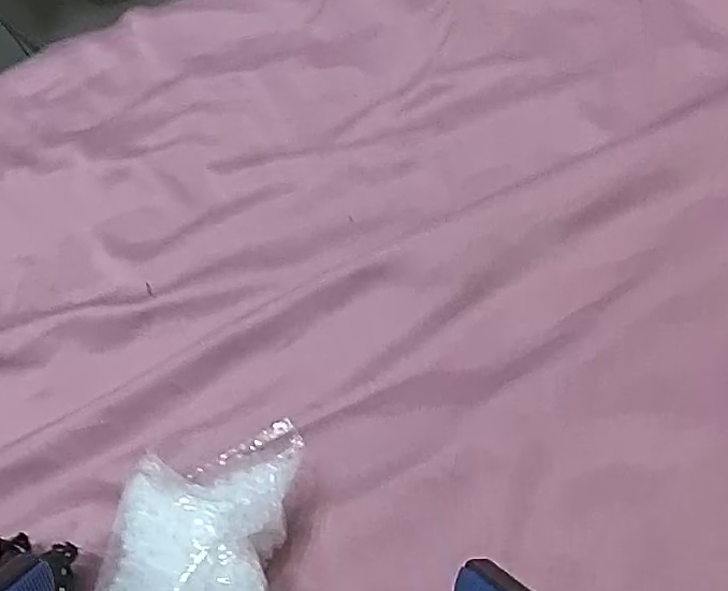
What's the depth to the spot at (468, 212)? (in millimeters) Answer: I'd say 283 mm.
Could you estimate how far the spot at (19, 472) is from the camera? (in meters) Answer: Approximately 0.293 m.
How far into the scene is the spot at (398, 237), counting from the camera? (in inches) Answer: It's 11.5 in away.
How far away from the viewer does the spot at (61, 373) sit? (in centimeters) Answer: It's about 32.5 cm away.
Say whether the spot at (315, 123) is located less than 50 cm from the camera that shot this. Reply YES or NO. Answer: YES
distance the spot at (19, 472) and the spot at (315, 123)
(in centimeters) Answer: That's roughly 20.2 cm.
